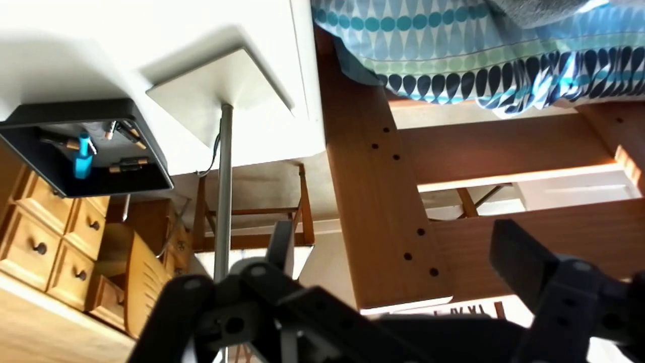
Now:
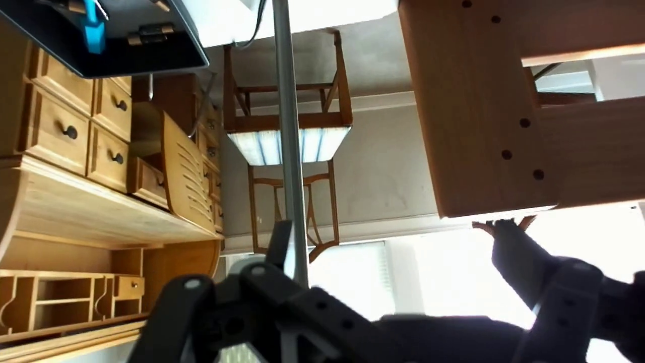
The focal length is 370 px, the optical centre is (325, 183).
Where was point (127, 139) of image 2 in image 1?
[94, 257]
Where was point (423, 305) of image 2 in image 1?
out of view
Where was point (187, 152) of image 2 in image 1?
[152, 270]
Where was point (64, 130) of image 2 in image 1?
[35, 246]
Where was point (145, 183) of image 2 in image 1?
[105, 301]
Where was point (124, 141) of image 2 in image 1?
[91, 259]
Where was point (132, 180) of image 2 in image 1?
[91, 298]
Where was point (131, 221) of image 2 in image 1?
[82, 344]
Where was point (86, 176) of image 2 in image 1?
[46, 292]
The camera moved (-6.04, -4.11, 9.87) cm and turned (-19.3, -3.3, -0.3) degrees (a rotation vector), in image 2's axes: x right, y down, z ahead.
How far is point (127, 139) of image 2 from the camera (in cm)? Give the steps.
Match in image 1: (94, 257)
Lens distortion: small
Without the rotation = (94, 257) rotated by (19.3, 3.3, 0.3) degrees = (125, 130)
Shift in y = 130 − 139 = -9 px, too small to triangulate
Depth ≈ 103.8 cm
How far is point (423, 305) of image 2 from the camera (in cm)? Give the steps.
Match in image 1: out of view, so can't triangulate
Depth ≈ 161.5 cm
